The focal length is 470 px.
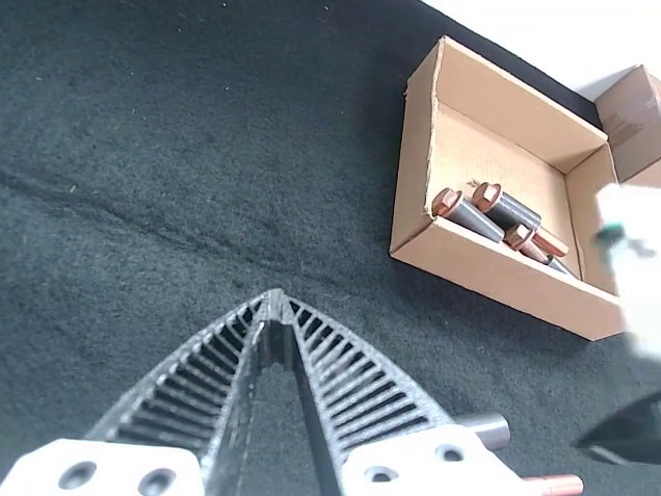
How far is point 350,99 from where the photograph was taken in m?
0.302

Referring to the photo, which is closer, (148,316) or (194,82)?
(148,316)

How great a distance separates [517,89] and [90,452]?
1.009 ft

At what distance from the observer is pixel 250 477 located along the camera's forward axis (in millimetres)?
167

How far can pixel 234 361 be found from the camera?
10.3 cm

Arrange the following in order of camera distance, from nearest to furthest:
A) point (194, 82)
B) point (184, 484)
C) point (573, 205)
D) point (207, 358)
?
point (184, 484)
point (207, 358)
point (194, 82)
point (573, 205)

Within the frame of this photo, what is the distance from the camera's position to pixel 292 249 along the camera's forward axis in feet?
0.726

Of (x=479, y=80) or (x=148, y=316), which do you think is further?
(x=479, y=80)

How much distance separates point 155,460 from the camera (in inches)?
2.89

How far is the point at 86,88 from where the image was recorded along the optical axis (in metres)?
0.209

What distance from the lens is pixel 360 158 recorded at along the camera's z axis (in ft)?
0.921

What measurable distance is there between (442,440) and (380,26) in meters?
0.338

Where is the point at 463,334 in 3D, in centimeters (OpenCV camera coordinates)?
(7.0, 4.6, 25.3)

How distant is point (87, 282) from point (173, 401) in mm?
102

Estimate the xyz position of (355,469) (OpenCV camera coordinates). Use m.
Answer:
(0.004, 0.035, 0.075)

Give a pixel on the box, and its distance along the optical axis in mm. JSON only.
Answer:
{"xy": [487, 273], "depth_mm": 251}

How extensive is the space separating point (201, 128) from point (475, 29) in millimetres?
284

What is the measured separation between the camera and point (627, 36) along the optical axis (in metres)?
0.395

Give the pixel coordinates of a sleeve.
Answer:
(482, 425)
